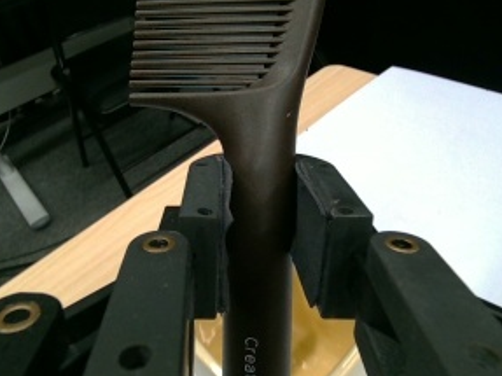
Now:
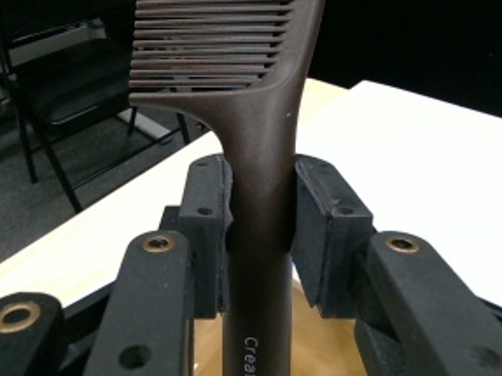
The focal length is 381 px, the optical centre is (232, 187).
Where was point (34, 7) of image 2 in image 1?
[83, 6]
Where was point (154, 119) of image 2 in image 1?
hidden
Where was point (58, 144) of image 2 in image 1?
[107, 130]
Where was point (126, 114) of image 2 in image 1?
hidden
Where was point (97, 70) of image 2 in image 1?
hidden
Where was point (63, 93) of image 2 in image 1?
[111, 84]
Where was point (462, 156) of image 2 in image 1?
[483, 140]
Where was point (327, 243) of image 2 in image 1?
on the gripper
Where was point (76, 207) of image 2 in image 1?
[124, 189]
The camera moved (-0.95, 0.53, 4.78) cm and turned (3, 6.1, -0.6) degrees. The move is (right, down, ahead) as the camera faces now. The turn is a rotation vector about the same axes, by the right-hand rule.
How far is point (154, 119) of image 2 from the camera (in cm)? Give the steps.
Same point in image 1: hidden, so can't triangulate
Depth ≈ 167.6 cm
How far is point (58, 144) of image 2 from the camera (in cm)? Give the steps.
Same point in image 1: (107, 130)
Lens distortion: small
With the camera's turn undone = (107, 130) rotated by (-3, -6.1, 0.6) degrees = (62, 147)
Disparity in x = 62 - 58 = 4 px, too small to triangulate
Depth ≈ 155.9 cm
